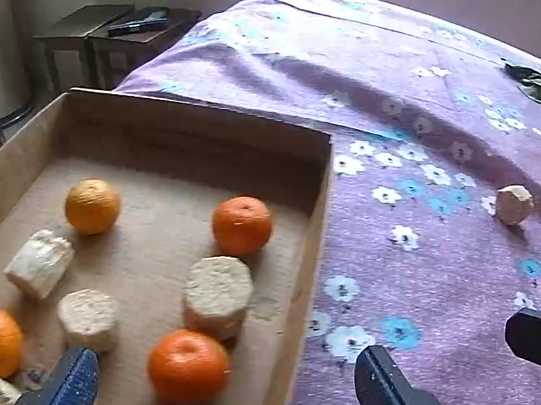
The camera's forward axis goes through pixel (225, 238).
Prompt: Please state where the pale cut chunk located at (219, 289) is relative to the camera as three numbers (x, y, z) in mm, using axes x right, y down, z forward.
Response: (-4, 21, 179)

